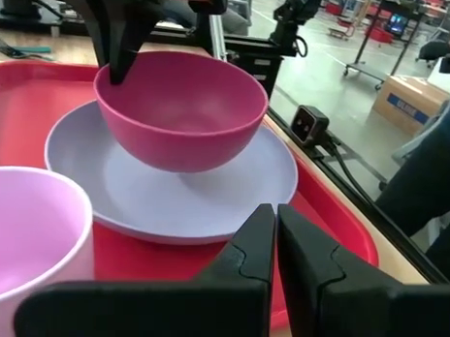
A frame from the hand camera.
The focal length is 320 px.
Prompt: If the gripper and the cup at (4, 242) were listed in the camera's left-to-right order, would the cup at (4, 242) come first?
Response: yes

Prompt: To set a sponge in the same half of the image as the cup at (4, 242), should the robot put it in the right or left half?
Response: left

